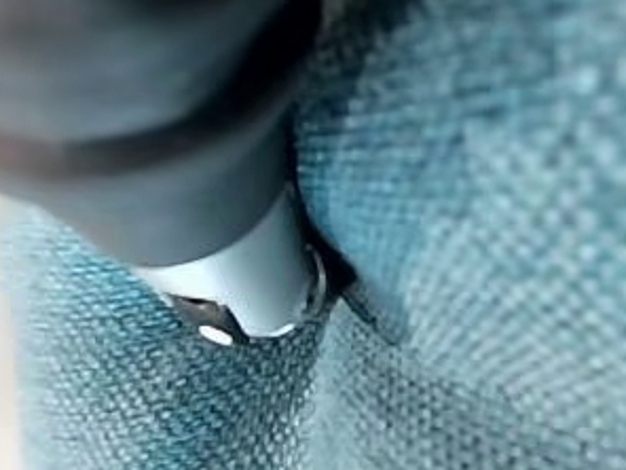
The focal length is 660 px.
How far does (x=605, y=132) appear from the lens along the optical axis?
5.6 cm

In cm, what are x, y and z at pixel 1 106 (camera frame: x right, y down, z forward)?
(-2.9, -1.2, 6.1)

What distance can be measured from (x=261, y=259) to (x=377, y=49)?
1.30 inches

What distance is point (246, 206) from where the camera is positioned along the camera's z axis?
0.273 ft

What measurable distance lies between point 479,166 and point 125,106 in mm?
34

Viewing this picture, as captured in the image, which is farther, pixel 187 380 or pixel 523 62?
pixel 187 380

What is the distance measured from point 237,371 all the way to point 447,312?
4.0cm

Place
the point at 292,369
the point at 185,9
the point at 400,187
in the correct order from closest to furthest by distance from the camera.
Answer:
the point at 185,9
the point at 400,187
the point at 292,369

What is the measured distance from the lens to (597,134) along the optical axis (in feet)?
0.186

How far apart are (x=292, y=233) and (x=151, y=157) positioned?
3.0 centimetres

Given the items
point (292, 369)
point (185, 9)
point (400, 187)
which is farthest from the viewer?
point (292, 369)

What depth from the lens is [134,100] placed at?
0.061 m

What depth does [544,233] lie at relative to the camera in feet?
0.205

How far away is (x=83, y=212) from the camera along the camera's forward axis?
2.95 inches

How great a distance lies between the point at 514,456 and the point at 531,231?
0.027 m

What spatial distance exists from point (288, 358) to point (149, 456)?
27 millimetres

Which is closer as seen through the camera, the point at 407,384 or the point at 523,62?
the point at 523,62

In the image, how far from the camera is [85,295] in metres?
0.105

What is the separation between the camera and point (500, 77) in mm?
63

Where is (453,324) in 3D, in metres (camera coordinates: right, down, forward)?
(0.016, 0.010, 0.076)

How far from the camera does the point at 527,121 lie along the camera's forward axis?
0.061 m

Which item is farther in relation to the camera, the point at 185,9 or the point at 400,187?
the point at 400,187

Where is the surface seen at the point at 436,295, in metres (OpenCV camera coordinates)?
(0.014, 0.007, 0.076)
